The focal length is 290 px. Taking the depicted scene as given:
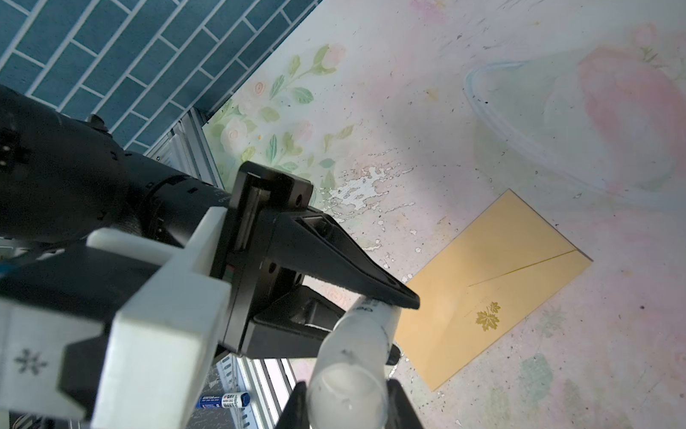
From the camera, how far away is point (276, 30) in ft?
1.987

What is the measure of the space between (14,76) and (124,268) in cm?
62.6

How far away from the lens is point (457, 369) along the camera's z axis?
0.332m

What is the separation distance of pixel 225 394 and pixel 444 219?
43.0 cm

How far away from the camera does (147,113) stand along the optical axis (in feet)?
1.980

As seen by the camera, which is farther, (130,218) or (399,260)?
(399,260)

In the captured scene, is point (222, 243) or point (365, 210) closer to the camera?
point (222, 243)

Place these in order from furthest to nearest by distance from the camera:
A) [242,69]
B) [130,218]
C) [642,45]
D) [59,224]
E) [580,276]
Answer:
[242,69] > [642,45] > [580,276] > [130,218] > [59,224]

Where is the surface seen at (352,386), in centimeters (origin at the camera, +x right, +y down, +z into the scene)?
(0.3, 4.6, 8.1)

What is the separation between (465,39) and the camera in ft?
1.364

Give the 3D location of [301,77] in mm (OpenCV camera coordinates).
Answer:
(-74, -227, 528)

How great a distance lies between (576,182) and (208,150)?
601 millimetres

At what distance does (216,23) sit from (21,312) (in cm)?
61.4

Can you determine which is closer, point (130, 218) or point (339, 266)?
point (339, 266)

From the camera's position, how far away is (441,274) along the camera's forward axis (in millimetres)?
361

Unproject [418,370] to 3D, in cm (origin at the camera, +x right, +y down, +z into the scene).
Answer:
(9.3, 18.2, 34.9)

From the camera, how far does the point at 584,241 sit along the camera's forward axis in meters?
0.311

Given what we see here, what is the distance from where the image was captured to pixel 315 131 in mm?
491

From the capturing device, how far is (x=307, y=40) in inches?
21.21

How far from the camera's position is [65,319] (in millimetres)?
62

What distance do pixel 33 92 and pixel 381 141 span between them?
1.895 ft

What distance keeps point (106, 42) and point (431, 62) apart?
0.520m

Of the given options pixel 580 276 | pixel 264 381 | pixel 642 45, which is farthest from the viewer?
pixel 264 381
